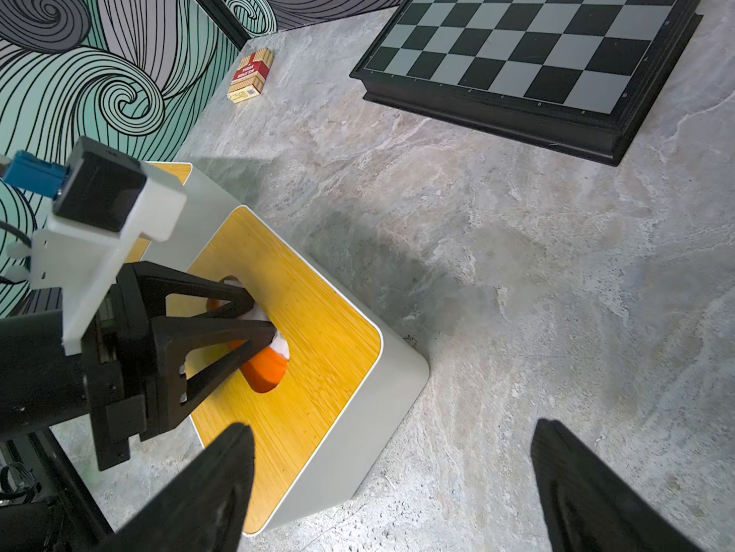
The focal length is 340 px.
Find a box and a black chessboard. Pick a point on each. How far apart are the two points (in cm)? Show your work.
Box: at (249, 78), depth ~ 60.9 cm
Black chessboard: at (541, 61), depth ~ 29.8 cm
Gap in the image plane ~ 40.4 cm
Depth gap = 60.9 - 29.8 = 31.1 cm
Total distance = sqrt(gap in the image plane**2 + depth gap**2) = sqrt(40.4**2 + 31.1**2) = 51.0 cm
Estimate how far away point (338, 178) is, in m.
0.403
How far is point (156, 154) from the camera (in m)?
0.705
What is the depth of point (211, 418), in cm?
24.7
